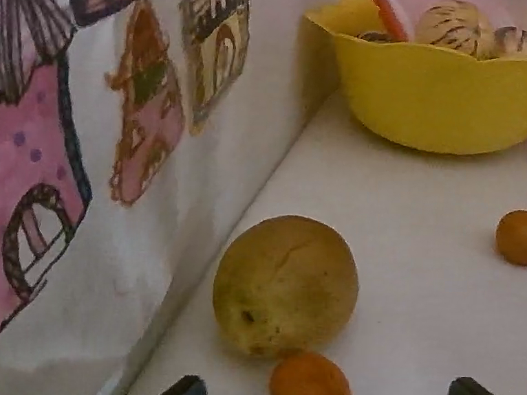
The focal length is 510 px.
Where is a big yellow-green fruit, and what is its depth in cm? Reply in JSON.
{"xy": [286, 279], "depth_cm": 18.0}
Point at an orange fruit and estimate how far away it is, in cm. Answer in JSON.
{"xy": [309, 387], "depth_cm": 16.8}
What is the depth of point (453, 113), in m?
0.320
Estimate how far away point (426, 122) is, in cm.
33.2
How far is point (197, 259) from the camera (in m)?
0.226
